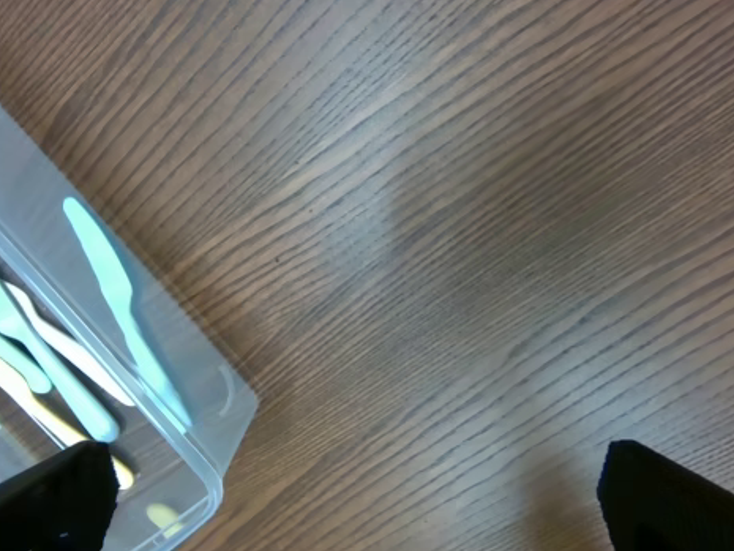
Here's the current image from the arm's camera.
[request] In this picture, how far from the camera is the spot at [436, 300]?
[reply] Roughly 313 mm.
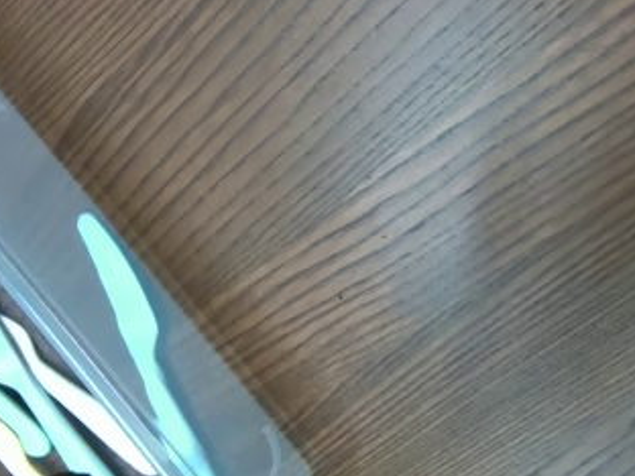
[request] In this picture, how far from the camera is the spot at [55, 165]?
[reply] Roughly 364 mm.
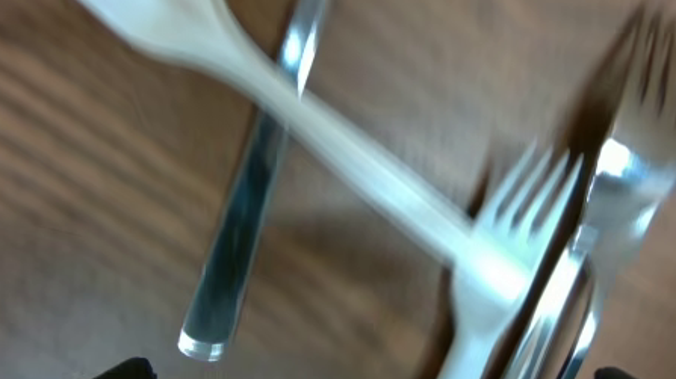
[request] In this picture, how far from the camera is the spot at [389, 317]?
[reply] Roughly 146 mm.
